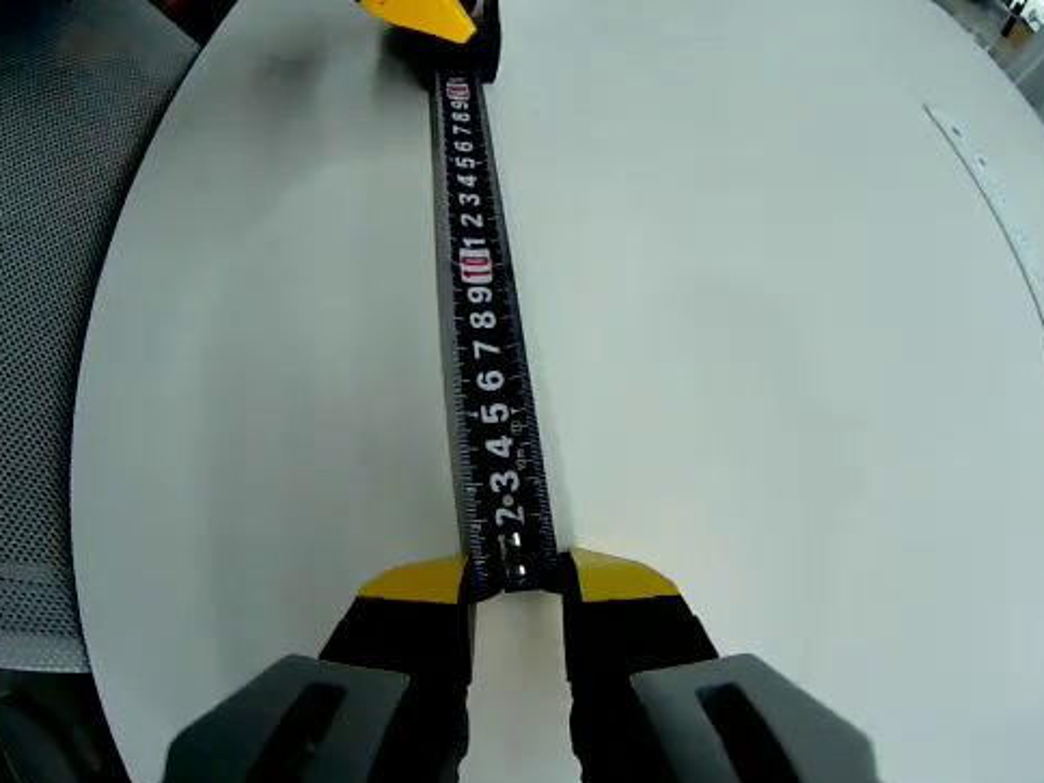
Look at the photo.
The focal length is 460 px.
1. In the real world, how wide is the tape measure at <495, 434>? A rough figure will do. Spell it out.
Two centimetres.
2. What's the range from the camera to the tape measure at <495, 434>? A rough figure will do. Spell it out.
Thirteen centimetres.
